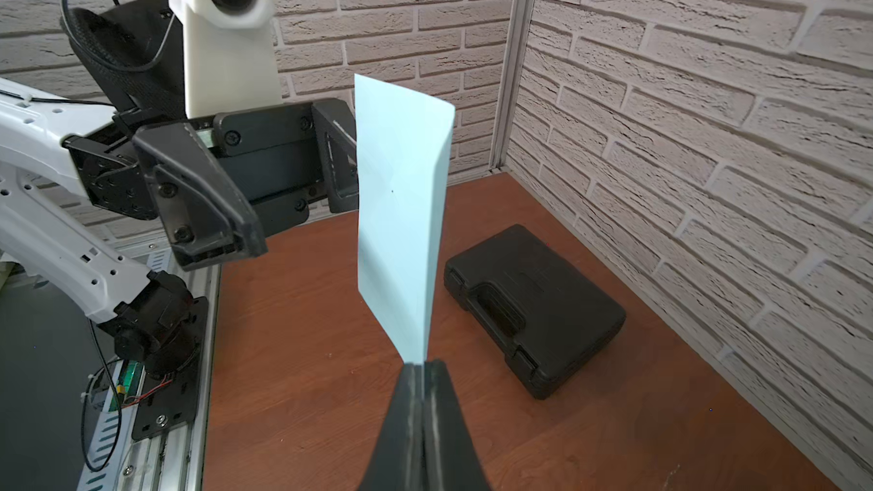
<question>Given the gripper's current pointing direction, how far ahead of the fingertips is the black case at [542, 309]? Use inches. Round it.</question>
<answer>12</answer>
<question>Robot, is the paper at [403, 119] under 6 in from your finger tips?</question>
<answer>Yes</answer>
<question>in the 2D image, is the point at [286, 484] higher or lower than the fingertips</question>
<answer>Lower</answer>
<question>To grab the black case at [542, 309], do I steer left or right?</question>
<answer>right</answer>
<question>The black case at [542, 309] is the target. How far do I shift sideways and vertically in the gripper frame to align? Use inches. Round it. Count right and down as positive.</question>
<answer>(7, 11)</answer>
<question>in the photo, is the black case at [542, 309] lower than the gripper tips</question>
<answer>No</answer>
